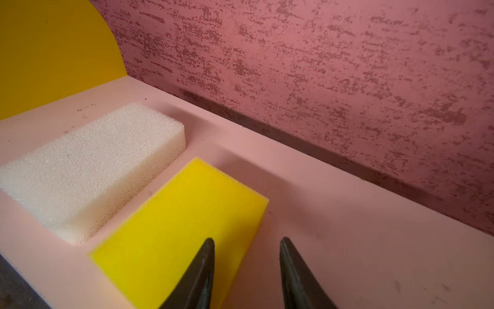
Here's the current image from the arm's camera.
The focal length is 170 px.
Operator: Should an alarm that triggers when the white sponge seen at (72,181) is right of the gripper in the camera view stay silent?
Robot: yes
Operator: If this photo were rotated a quarter turn counterclockwise, would the white sponge seen at (72,181) end up below or above the yellow sponge seen at (203,206)?
Robot: below
